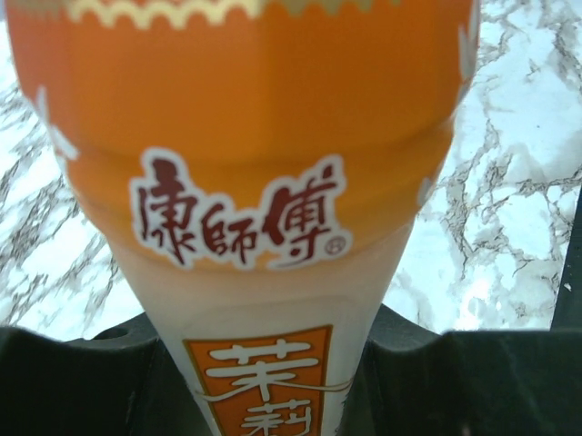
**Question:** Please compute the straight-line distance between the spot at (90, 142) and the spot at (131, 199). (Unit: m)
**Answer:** 0.009 m

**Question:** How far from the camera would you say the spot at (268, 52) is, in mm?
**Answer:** 39 mm

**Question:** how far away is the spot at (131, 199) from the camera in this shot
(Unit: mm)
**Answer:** 47 mm

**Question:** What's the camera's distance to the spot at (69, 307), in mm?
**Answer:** 271 mm

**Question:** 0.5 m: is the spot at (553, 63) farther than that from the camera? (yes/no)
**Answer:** No

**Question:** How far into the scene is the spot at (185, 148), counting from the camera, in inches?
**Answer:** 1.7 in

